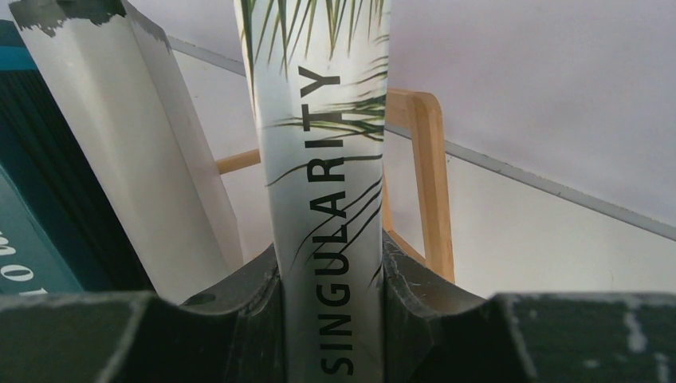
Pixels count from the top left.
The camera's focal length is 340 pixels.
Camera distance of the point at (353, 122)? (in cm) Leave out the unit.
8.2
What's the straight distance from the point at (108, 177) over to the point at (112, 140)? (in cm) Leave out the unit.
1.7
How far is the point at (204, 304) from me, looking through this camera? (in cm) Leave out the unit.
7.0
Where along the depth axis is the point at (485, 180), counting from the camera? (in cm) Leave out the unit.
51.2
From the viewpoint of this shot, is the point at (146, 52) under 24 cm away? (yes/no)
Yes
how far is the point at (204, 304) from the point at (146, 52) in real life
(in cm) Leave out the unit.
13.4
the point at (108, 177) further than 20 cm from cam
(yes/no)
No
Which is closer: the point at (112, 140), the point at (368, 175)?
point at (368, 175)
